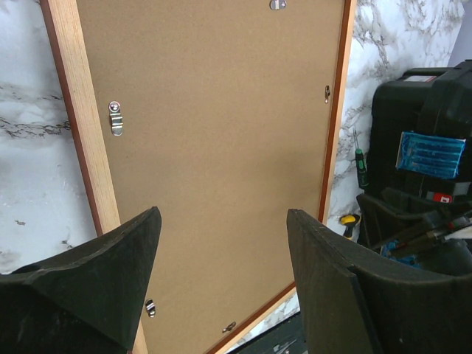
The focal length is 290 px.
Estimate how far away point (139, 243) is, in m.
0.115
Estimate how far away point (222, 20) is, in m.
0.238
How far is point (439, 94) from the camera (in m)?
0.417
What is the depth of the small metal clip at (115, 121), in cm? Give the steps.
Actual size ≈ 2.4 cm
Endpoints: (113, 101), (118, 135)
Size in the image = √((118 − 113)² + (135 − 101)²) = 34 px
Distance from the camera = focal length × actual size / size in the image = 290 × 2.4 / 34 = 20.5 cm
